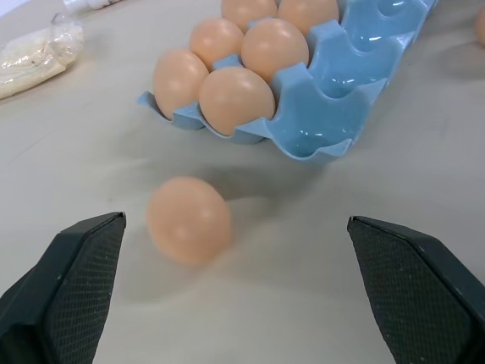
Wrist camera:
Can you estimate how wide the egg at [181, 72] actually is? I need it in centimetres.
3.6 cm

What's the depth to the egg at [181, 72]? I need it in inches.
7.8 in

